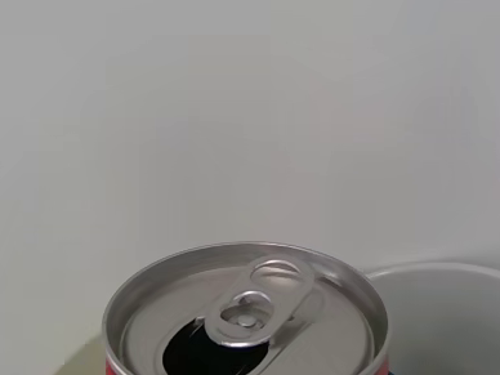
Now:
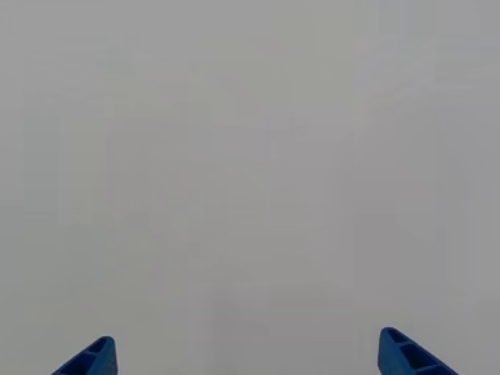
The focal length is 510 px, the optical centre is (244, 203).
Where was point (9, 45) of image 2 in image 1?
[152, 13]
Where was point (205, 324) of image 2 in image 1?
[317, 160]
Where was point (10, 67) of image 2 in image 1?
[155, 27]
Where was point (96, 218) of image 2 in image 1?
[231, 111]
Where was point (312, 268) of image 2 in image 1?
[379, 103]
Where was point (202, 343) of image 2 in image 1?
[318, 174]
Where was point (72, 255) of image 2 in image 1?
[220, 141]
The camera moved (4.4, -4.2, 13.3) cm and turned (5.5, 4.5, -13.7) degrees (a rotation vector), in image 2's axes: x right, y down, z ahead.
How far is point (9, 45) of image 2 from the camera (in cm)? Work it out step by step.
In image 1: (152, 13)
Lens distortion: small
Corrected for the turn = (152, 13) rotated by (-5.5, -4.5, 13.7) degrees = (155, 44)
Parallax in x = 155 - 9 = 146 px
Pixels from centre = 155 - 244 = -89 px
Depth = (focal length * move right - pixels from centre * move ahead) / parallax = (510 * 4.4 - (-89) * 13.3) / 146 = (2244 - (-1183.7)) / 146 = 3427.7 / 146 = 23.5 cm
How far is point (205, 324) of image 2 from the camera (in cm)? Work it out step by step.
In image 1: (317, 160)
Lens distortion: small
Corrected for the turn = (317, 160) rotated by (-5.5, -4.5, 13.7) degrees = (279, 222)
Parallax in y = 222 - 324 = -102 px
Pixels from centre = 222 - 203 = 19 px
Depth = (focal length * move down - pixels from centre * move ahead) / parallax = (510 * (-4.2) - 19 * 13.3) / (-102) = (-2142 - 252.7) / (-102) = -2394.7 / (-102) = 23.5 cm
